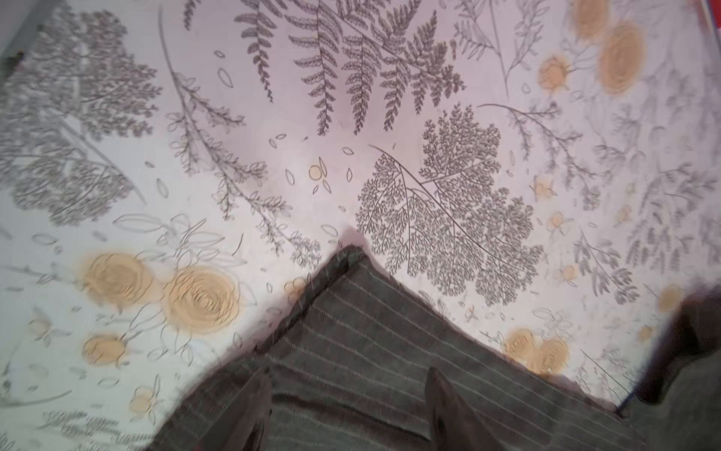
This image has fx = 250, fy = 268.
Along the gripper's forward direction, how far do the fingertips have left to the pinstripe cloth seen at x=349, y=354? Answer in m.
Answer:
That'd be 0.054 m.
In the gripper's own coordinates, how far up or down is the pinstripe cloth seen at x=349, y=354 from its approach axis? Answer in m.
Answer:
The gripper should go 0.051 m down.
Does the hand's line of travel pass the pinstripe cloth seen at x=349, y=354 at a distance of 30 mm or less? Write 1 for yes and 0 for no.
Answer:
0
